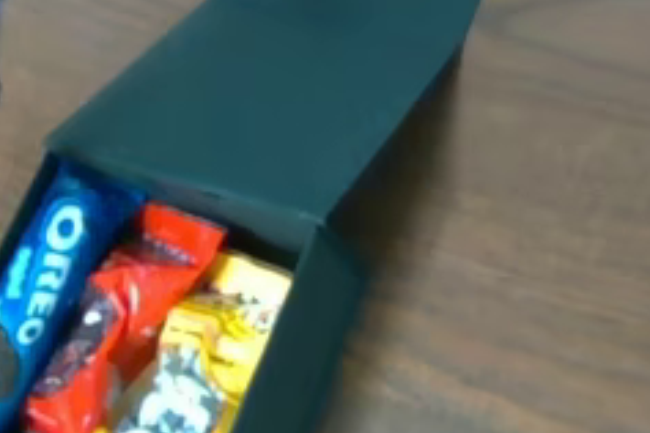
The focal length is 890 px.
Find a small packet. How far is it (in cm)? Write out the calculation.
Pixel: (157, 267)
Edge pixels: (82, 306), (152, 350)
Size in pixels = √((152 − 82)² + (350 − 306)²) = 83 px
True size ≈ 4.9 cm
Depth = focal length × true size / size in pixels = 890 × 4.9 / 83 = 52.5 cm
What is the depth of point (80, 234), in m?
0.53
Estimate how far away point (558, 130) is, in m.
0.52
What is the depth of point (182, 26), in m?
0.62
